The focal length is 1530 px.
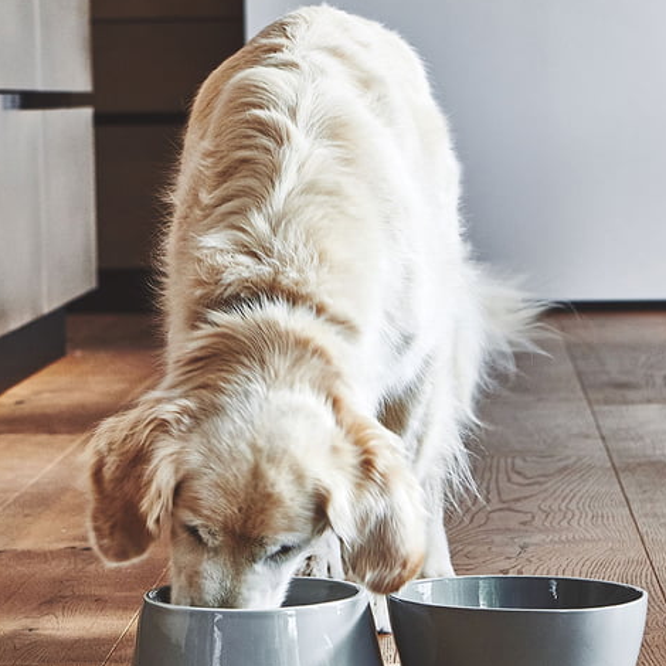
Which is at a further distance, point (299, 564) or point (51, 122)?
point (51, 122)

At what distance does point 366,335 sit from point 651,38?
358 cm

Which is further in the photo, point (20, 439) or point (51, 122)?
point (51, 122)

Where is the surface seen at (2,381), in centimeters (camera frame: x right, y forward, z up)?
(-76, 355, -11)

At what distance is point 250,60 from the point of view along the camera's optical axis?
6.58 ft

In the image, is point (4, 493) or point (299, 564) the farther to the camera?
point (4, 493)

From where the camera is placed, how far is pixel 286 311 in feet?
4.90

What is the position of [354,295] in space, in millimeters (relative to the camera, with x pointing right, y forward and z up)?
(23, 1572, 39)

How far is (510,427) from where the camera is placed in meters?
3.11

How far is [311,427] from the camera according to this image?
1.39 m

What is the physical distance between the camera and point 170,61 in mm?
5055

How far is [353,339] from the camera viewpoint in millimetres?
1537

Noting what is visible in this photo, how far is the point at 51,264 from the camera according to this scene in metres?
3.78

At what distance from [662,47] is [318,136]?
341 centimetres

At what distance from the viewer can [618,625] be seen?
1.45 meters

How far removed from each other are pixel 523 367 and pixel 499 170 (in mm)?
1259

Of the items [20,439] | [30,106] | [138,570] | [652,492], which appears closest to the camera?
[138,570]

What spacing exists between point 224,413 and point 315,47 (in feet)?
2.43

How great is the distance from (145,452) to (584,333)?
3238mm

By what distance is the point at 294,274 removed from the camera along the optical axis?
1.53 meters

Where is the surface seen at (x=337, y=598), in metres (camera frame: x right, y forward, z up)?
(0.01, 1.61, -0.28)

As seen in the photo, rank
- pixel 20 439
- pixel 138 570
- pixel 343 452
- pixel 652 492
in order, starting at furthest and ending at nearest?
pixel 20 439 > pixel 652 492 > pixel 138 570 > pixel 343 452

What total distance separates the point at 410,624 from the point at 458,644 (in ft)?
0.19
